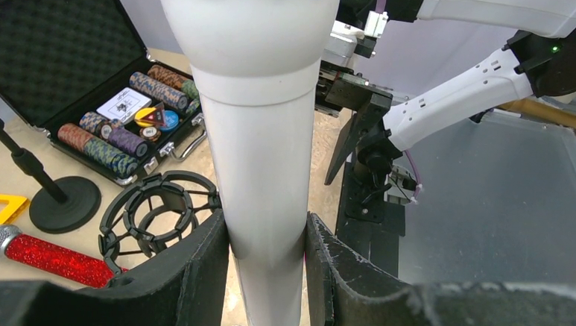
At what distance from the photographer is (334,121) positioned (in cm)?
74.7

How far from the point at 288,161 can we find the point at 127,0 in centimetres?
89.8

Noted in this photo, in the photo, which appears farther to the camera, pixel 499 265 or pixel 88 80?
pixel 88 80

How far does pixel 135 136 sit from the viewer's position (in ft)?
1.992

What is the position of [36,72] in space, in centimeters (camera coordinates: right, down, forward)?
(-46.8, -16.8, 58.5)

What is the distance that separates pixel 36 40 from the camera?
575 millimetres

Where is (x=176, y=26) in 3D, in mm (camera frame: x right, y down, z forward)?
(-25, -31, 72)

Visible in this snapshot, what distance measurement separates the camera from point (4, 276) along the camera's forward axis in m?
0.477

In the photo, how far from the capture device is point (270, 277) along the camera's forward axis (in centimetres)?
13.2

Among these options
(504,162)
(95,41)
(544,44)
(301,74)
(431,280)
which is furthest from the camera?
(504,162)

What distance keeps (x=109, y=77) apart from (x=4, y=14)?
19.9 centimetres

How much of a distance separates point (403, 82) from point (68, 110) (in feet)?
2.490

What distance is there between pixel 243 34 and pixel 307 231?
8.2cm

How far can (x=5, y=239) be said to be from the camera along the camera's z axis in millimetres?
469

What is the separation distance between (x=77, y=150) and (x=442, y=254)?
695 millimetres

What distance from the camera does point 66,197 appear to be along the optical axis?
1.775 ft

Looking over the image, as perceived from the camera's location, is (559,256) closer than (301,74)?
No

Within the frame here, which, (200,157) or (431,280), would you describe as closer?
(431,280)

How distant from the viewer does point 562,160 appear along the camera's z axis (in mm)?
732

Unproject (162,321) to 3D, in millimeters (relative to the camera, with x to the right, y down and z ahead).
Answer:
(-25, 31, 63)

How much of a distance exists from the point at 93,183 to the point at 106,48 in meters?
0.311

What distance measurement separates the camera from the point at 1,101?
2.120ft

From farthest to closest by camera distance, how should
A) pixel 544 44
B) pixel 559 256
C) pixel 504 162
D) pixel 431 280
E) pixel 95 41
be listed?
pixel 504 162
pixel 95 41
pixel 559 256
pixel 431 280
pixel 544 44
